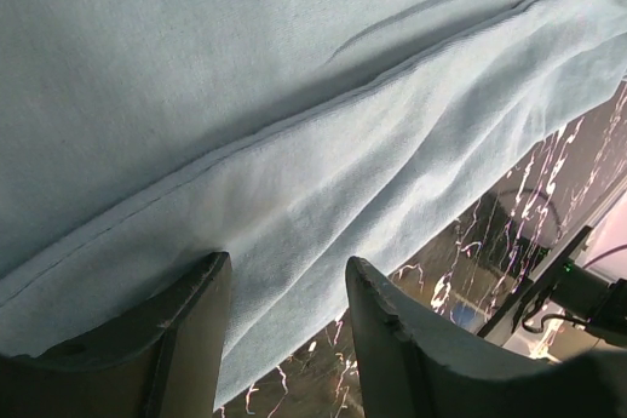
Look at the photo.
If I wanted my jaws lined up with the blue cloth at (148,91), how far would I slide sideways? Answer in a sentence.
The off-center distance of the blue cloth at (148,91) from the gripper centerline is 31 millimetres to the left.
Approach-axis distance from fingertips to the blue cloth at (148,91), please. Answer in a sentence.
The forward offset of the blue cloth at (148,91) from the gripper's fingertips along the tool axis is 6 millimetres.
